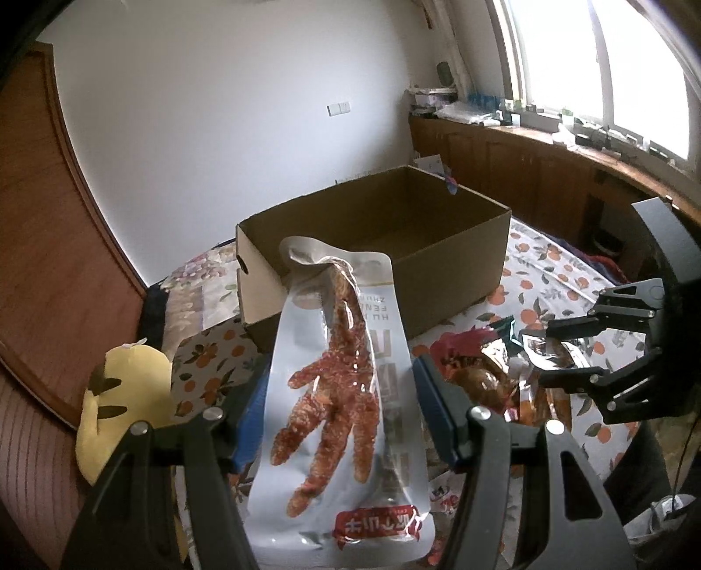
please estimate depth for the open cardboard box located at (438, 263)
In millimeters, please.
254 millimeters
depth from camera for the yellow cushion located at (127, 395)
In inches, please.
14.5 inches
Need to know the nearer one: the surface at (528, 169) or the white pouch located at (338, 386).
The white pouch located at (338, 386)
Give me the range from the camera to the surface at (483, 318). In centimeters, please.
31.3 centimeters
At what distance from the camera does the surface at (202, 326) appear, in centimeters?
76.2 centimeters
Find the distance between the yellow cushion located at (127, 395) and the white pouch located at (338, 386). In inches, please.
21.0 inches
